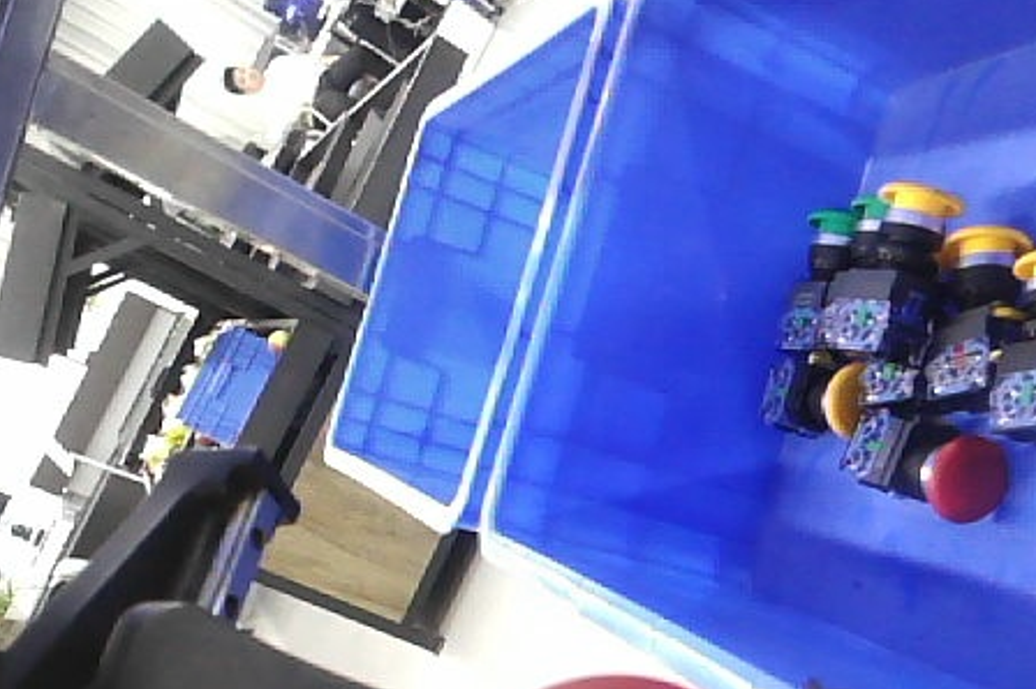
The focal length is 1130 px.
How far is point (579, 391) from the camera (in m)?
0.596
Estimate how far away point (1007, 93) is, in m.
0.516
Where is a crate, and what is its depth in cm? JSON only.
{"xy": [498, 156], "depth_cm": 101.0}
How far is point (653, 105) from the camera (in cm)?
59.8
